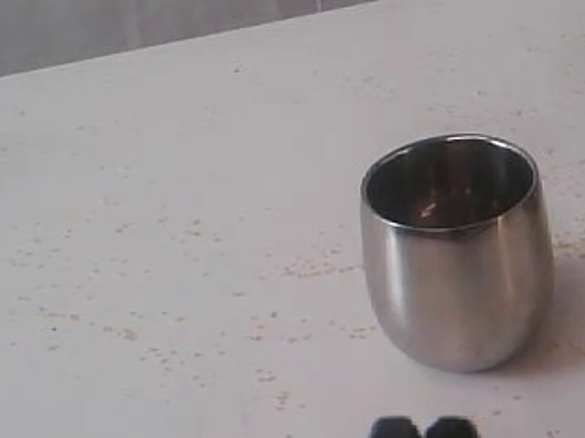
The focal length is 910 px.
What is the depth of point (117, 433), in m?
0.352
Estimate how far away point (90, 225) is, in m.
0.482
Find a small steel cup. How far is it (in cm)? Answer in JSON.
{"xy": [446, 283], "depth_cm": 31.6}
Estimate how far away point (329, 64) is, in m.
0.607
